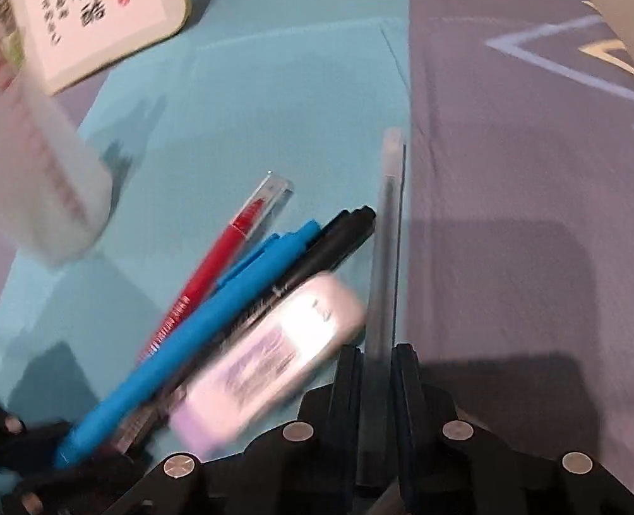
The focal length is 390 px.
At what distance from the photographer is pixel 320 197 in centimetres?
16.9

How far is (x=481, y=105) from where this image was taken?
17.5 cm

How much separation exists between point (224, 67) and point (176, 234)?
13.3 cm

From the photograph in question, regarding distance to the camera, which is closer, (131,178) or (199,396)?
(199,396)

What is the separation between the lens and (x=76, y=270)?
18.5cm

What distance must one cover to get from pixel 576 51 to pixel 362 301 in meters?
0.21

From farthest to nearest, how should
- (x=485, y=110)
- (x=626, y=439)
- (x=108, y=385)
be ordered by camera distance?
1. (x=485, y=110)
2. (x=108, y=385)
3. (x=626, y=439)

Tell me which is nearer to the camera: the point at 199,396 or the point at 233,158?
the point at 199,396

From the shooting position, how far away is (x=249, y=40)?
0.826 feet

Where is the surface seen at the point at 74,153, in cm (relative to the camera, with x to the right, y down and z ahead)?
(-12.9, -5.3, 17.0)

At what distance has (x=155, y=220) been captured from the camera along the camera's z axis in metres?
0.19

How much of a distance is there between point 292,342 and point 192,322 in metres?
0.04

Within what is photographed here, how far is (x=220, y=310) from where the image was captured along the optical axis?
0.13m

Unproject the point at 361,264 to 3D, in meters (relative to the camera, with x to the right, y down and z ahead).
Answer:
(0.017, 0.003, 0.148)

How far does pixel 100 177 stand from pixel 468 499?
0.725 feet

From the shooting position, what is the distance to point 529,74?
0.589 ft

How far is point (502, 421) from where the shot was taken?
10.9cm

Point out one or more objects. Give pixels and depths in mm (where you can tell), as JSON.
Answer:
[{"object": "grey translucent pen", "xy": [384, 235], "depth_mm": 147}, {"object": "frosted cup", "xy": [23, 178]}, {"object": "blue pen", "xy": [201, 330], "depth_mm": 132}]
